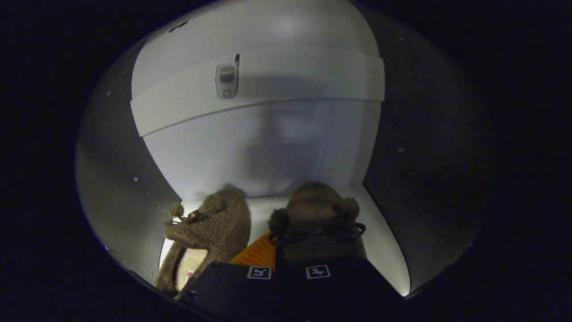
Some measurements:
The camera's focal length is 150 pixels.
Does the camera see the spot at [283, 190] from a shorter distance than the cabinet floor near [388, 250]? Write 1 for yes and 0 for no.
0

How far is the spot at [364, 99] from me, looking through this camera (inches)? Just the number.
5.2

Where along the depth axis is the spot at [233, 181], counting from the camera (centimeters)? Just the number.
19.1

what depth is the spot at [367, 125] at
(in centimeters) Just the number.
15.4

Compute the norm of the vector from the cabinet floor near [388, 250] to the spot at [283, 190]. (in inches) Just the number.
6.7

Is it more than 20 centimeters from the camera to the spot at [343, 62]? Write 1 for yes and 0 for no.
0

